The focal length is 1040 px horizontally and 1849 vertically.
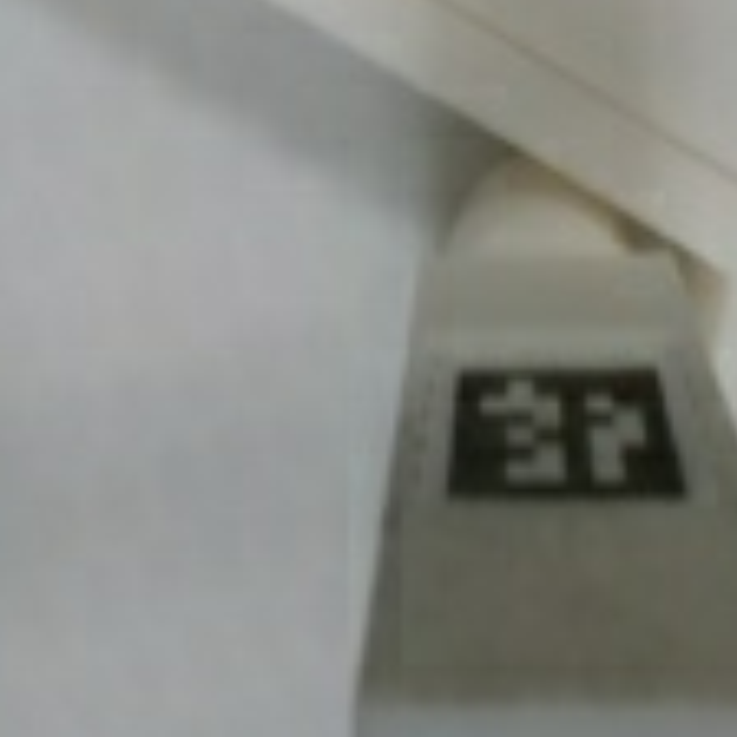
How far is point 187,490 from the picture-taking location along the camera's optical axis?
172 mm

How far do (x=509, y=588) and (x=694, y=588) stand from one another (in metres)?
0.012

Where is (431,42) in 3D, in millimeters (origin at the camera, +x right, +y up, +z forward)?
(8, 23, 131)

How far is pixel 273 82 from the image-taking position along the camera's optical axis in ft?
0.525

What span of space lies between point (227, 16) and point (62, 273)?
3.5 cm

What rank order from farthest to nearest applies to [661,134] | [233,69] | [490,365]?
[233,69] → [661,134] → [490,365]

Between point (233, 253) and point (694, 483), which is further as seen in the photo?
point (233, 253)

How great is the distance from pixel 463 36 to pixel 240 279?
0.050m

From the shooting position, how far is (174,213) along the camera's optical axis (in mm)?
165

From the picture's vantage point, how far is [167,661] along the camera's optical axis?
17.7 centimetres

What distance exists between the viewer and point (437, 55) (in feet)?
0.429

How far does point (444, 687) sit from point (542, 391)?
3.2 cm

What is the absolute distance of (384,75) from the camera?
0.158 meters

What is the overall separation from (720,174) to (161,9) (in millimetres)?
83

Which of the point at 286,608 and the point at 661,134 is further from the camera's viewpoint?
the point at 286,608

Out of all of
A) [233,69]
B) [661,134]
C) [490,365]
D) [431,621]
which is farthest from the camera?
[233,69]

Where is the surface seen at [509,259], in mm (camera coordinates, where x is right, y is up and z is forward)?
(17, 8, 128)

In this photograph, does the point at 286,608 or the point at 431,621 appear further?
the point at 286,608

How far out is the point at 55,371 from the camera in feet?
0.562

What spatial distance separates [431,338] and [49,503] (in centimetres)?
9.6

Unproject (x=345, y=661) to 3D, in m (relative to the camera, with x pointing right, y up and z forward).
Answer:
(-0.004, -0.027, 0.173)

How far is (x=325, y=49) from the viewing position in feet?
0.519

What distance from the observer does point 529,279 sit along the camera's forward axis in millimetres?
119
